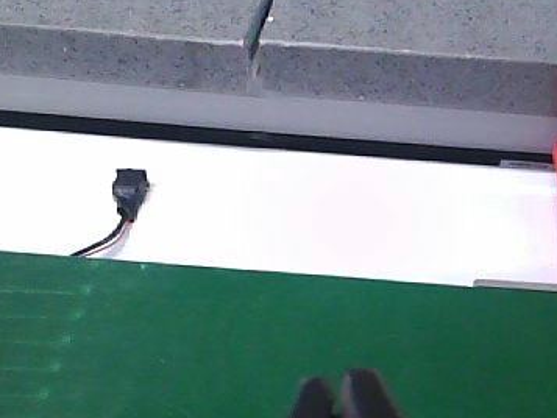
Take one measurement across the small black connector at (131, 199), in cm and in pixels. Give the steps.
Real size ≈ 3.6 cm
Edges: (131, 169), (131, 220)
Size in the image = 220 - 169 = 51 px
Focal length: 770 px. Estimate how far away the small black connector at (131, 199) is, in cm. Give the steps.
Distance from the camera = focal length × real size / size in the image = 770 × 3.6 / 51 = 54.4 cm
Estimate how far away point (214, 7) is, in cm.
52.2
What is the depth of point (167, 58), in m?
0.507
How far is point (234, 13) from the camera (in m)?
0.515
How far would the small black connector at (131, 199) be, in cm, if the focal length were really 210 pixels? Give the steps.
Distance from the camera = focal length × real size / size in the image = 210 × 3.6 / 51 = 14.8 cm
